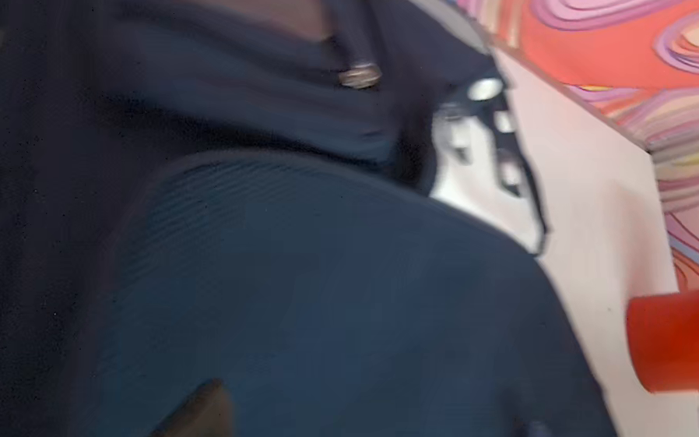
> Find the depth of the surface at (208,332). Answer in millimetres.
159mm
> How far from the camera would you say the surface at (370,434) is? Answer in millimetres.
179mm
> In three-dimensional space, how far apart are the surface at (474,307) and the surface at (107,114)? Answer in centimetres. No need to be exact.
15cm
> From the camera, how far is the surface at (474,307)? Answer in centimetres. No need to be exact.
22cm
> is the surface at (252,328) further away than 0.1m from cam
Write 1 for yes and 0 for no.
1
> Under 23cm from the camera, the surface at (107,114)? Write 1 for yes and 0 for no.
1
